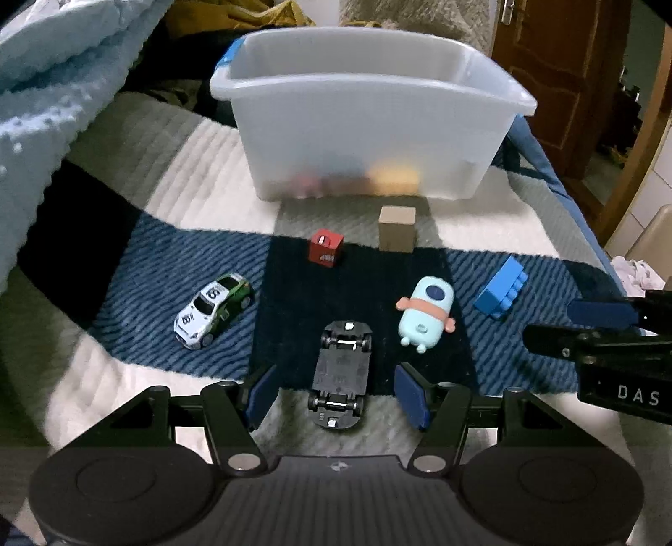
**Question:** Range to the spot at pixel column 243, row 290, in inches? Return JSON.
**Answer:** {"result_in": 8.1}

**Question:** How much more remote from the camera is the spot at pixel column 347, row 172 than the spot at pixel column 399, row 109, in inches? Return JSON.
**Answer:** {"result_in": 2.5}

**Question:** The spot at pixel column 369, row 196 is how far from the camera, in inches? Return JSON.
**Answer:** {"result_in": 11.8}

